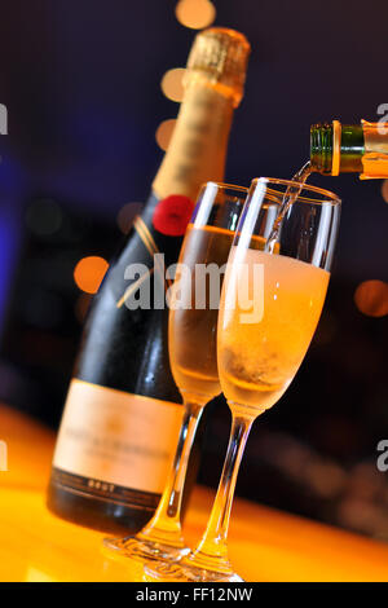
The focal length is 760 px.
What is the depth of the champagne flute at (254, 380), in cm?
72.0
